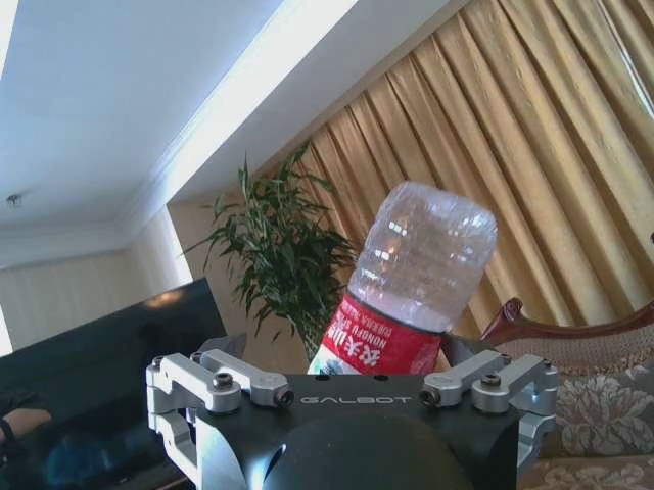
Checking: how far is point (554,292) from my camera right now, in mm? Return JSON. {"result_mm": 2058}
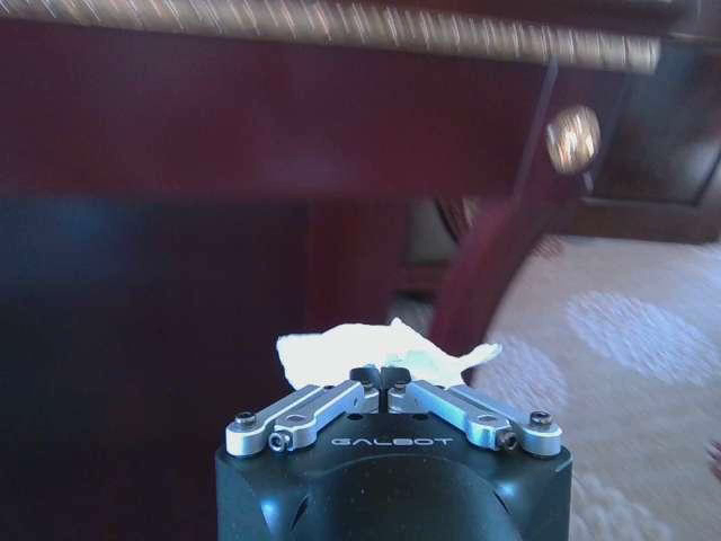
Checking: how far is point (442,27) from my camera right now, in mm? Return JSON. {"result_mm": 277}
